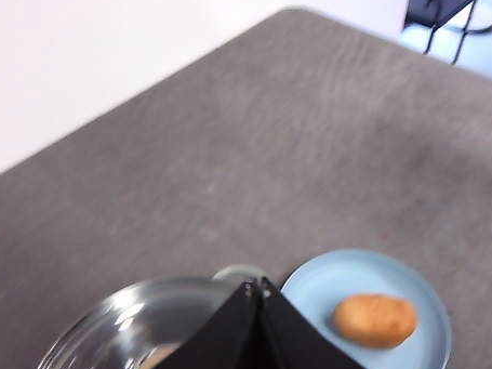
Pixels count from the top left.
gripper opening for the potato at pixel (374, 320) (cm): 5.9
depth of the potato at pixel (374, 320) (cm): 53.9
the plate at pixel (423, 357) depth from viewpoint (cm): 55.3
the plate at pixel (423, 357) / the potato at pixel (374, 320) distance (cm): 7.4
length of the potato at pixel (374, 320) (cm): 9.5
